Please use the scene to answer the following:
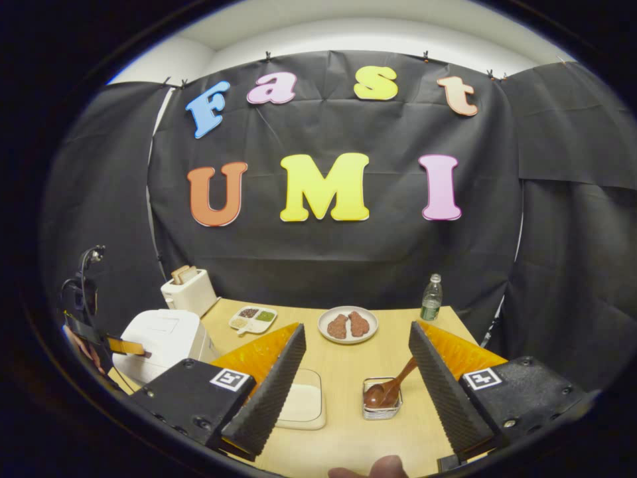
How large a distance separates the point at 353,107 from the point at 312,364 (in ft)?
3.545

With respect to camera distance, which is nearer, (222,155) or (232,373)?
(232,373)

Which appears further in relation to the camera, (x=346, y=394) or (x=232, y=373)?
(x=346, y=394)

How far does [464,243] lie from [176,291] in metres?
1.152

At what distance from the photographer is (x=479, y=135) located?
654mm

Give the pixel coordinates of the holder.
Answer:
(382, 398)

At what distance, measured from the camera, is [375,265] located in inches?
32.28

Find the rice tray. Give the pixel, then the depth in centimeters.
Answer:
[304, 401], 33.6 centimeters

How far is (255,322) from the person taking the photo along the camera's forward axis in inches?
26.67

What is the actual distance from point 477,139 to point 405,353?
1.025 m

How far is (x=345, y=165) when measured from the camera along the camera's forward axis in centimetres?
80.3

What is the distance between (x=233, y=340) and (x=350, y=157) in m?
0.871

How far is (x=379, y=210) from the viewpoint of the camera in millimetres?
797

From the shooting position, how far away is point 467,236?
2.445ft

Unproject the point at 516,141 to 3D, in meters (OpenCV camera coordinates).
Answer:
(0.941, -0.580, 0.590)

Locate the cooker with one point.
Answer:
[161,338]

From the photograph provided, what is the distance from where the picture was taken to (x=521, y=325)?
0.554m

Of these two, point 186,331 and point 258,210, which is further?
point 258,210

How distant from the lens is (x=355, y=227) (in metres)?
0.818

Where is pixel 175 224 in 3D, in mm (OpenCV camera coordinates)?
(-708, -81, 868)
